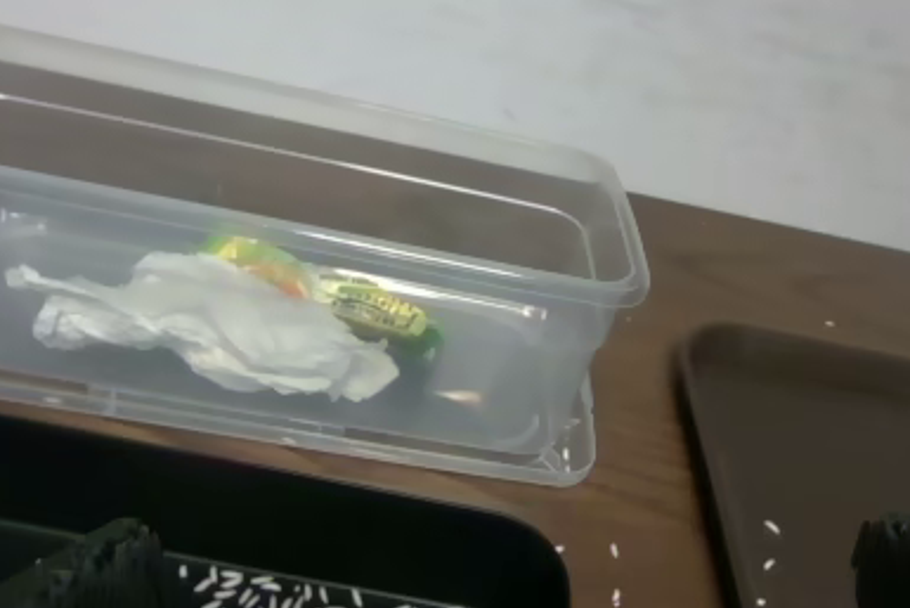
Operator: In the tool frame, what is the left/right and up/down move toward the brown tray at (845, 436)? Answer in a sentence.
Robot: Move 18.0 centimetres to the right and 17.8 centimetres down.
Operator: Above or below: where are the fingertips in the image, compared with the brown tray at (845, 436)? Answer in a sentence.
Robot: The fingertips appear below the brown tray at (845, 436) in the image.
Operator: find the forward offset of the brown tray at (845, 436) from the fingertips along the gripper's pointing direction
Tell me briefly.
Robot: About 25.9 centimetres along the axis.
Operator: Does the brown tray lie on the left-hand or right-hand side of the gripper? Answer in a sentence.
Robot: The answer is right.
